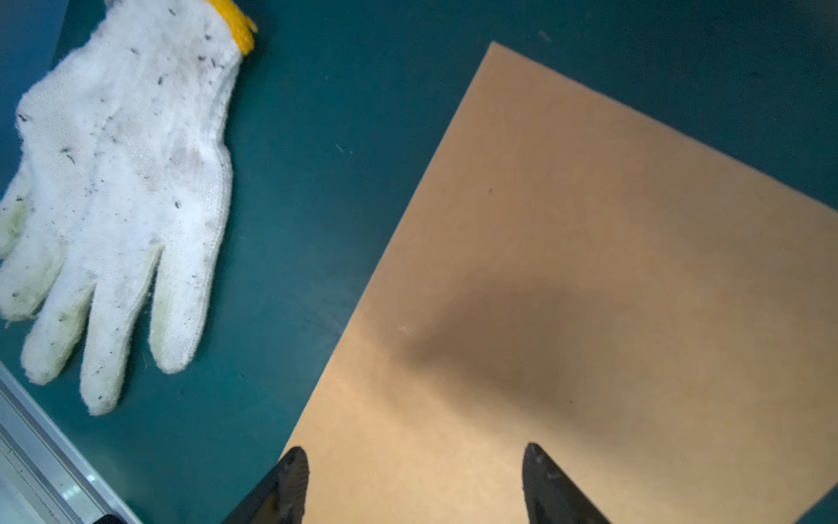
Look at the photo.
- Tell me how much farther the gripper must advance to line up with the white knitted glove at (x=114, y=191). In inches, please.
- ~3.8 in
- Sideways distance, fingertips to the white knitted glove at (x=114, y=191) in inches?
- 6.2 in to the left
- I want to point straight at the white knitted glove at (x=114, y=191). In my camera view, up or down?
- up
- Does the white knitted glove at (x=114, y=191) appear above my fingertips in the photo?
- yes
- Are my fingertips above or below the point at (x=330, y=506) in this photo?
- above
